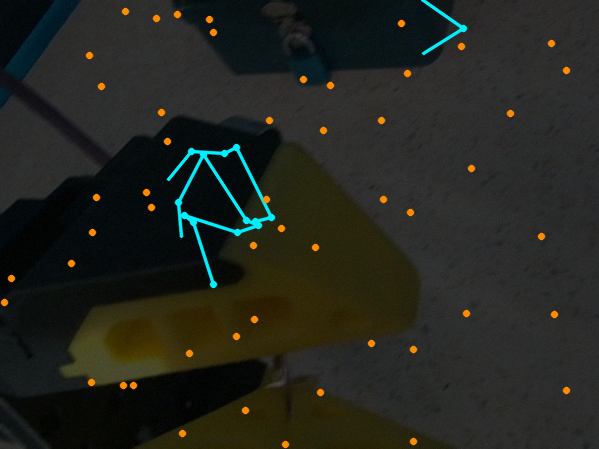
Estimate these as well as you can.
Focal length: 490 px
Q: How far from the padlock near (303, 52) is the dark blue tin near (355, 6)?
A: 2.1 inches.
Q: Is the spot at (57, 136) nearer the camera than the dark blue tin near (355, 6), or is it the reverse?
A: The dark blue tin near (355, 6).
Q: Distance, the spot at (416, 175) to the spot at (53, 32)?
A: 19.9 inches.
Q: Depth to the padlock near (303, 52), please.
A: 12.8 inches.
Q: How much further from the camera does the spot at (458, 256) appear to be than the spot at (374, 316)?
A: 6.9 inches.
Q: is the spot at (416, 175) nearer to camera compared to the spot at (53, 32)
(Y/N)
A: Y.
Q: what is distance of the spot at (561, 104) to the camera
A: 10.6 inches.
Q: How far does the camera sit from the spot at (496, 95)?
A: 11.3 inches.
